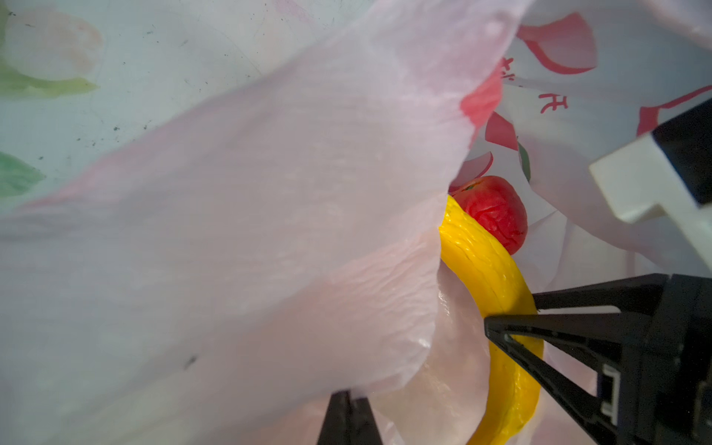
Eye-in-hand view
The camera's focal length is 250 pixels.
Does the surface at (556, 340) lie beyond 11 in of the camera?
(1) Yes
(2) No

2

Quick one: the surface at (254, 46) or the surface at (144, 80), which is farther out from the camera?
(1) the surface at (254, 46)
(2) the surface at (144, 80)

1

What's the distance to the surface at (612, 380) from the camera position?
(1) 1.8 in
(2) 15.5 in
(3) 7.6 in
(4) 3.7 in

4

